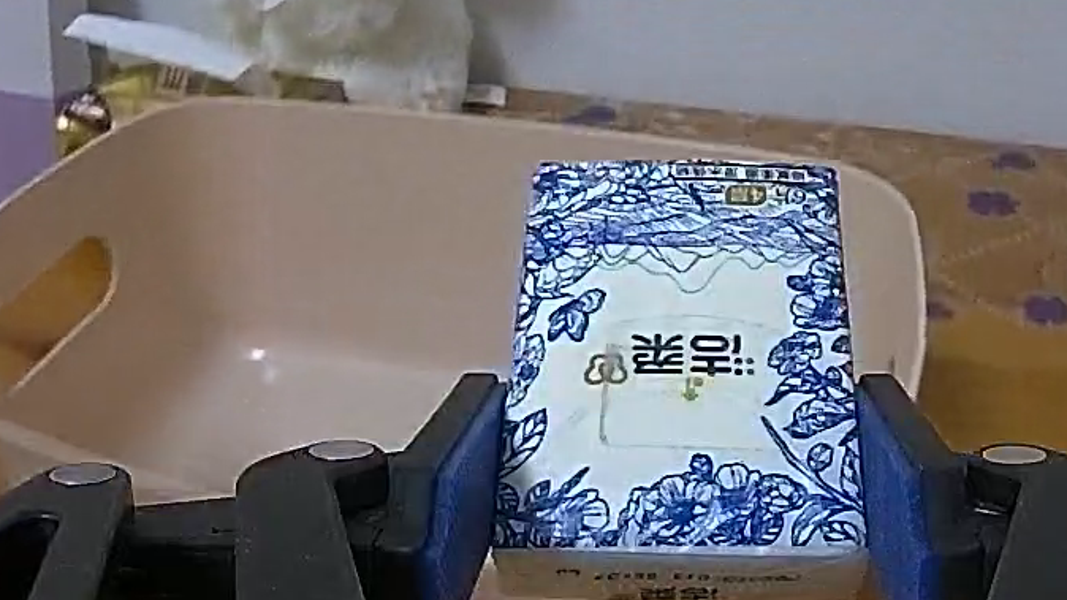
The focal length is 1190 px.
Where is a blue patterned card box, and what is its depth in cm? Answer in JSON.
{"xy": [684, 352], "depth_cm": 13.9}
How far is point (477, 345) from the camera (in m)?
0.465
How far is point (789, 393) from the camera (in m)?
0.135
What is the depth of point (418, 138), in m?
0.436
